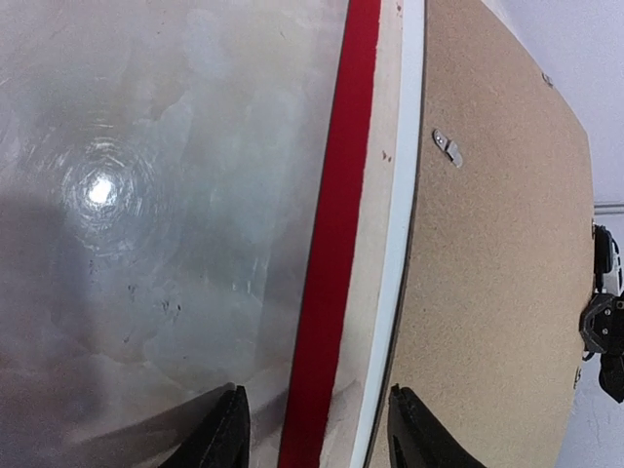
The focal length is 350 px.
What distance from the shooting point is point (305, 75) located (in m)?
0.116

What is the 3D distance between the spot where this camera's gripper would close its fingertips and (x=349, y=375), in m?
0.015

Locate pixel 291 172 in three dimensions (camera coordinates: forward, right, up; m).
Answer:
(0.112, -0.007, 0.021)

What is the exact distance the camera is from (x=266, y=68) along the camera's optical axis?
10.6 centimetres

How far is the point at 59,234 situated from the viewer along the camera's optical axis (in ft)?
0.218

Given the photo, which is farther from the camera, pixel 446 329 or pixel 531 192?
pixel 531 192

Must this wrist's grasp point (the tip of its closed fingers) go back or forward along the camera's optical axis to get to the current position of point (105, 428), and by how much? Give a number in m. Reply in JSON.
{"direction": "back", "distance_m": 0.024}

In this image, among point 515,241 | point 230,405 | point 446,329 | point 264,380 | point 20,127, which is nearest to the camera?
point 20,127

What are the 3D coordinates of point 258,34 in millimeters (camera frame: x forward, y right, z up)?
(103, -18, 68)

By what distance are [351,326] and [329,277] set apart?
1.7 cm

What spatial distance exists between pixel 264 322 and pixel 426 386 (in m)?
0.081

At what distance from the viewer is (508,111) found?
0.626 feet

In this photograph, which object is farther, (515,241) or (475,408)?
(515,241)

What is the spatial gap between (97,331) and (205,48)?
8.5 cm

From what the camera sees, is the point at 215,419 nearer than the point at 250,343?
Yes

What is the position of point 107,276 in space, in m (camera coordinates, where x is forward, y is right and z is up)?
(0.074, -0.051, -0.010)

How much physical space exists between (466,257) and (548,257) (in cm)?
11.5

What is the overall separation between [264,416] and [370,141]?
98 millimetres

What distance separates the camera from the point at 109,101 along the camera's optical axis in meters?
0.074

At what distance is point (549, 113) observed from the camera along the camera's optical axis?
0.773 ft

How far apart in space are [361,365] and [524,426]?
7.58 inches

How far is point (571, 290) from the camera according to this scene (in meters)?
0.243

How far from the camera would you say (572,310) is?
0.807 feet

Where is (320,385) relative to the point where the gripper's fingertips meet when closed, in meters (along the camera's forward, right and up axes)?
(0.008, 0.001, 0.003)

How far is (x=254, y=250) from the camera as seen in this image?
10.3 centimetres

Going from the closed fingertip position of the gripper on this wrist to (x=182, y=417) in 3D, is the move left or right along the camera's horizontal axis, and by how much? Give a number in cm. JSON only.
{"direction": "left", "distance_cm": 3.9}

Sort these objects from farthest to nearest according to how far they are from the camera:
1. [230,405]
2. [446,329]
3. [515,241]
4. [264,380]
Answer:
[515,241]
[446,329]
[264,380]
[230,405]
